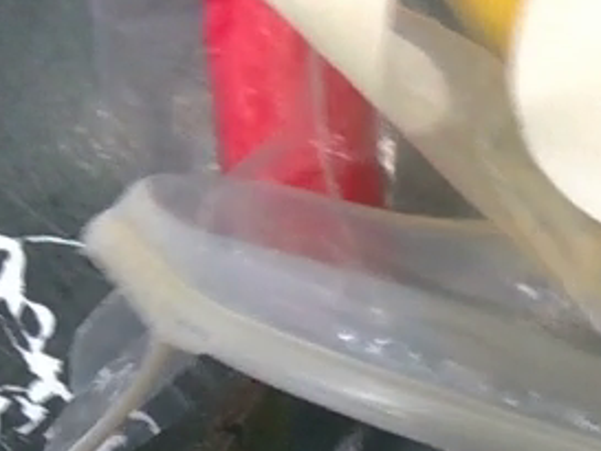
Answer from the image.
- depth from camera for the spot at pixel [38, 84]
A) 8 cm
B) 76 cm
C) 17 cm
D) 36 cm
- C
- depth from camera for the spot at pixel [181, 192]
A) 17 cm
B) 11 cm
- A
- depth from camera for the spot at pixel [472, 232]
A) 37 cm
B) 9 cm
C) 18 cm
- C
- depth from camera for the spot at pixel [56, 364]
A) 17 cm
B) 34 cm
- A
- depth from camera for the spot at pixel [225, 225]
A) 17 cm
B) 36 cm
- A
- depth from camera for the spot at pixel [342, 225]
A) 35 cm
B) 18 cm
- B
